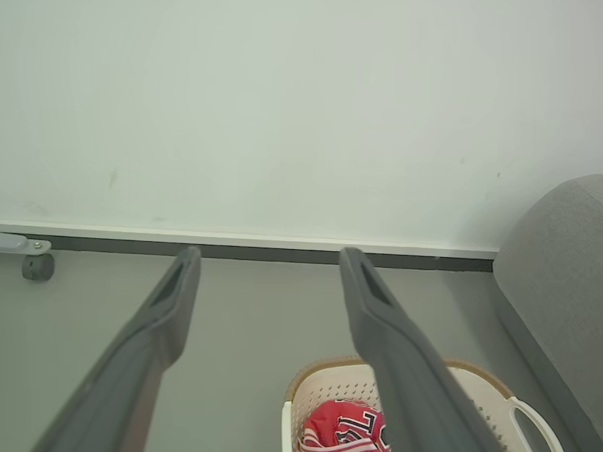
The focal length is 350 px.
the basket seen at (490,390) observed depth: 45.9 centimetres.
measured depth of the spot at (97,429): 5.5 centimetres.
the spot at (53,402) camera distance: 46.8 centimetres.
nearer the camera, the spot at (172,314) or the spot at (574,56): The spot at (172,314).
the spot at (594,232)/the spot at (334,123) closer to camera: The spot at (594,232).
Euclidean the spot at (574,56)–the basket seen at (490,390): 55.6 centimetres.
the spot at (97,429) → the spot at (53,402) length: 58.0 centimetres.
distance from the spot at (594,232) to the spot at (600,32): 33.7 centimetres.
